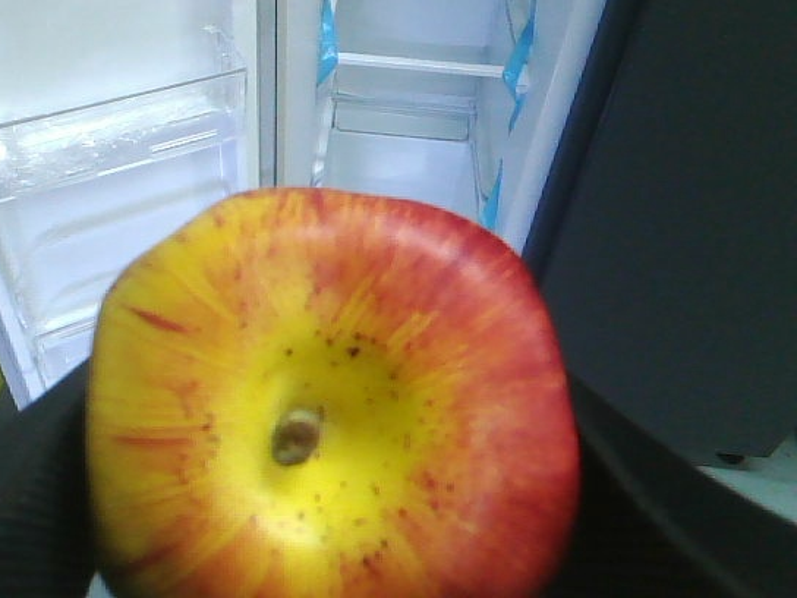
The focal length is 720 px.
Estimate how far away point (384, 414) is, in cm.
9.3
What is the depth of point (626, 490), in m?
0.08
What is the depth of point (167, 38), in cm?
73.9
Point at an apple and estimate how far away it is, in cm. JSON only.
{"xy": [330, 411], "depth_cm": 9.4}
